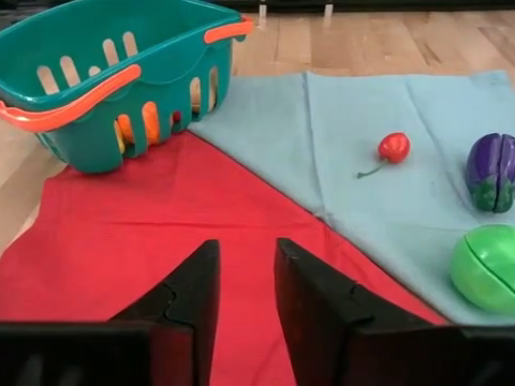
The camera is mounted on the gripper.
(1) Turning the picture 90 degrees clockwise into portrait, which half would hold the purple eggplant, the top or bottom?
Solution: Bottom
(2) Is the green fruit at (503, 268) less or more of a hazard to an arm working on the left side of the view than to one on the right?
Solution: Less
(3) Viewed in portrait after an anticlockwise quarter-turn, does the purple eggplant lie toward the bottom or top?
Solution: Top
